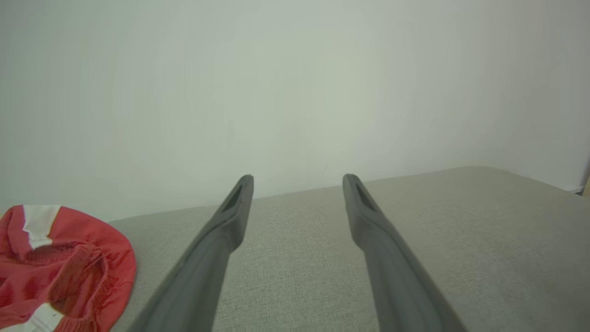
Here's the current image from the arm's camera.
The spot at pixel [398, 139] appears at a camera distance of 718 mm.
The spot at pixel [135, 203] appears at a camera distance of 633 mm.
The distance from the camera to the spot at pixel [448, 144] is 759 mm.
The range from the camera to the garment at [60, 272] is 216 mm.
For the spot at pixel [419, 167] versus the spot at pixel [501, 222], the deeper object is the spot at pixel [419, 167].
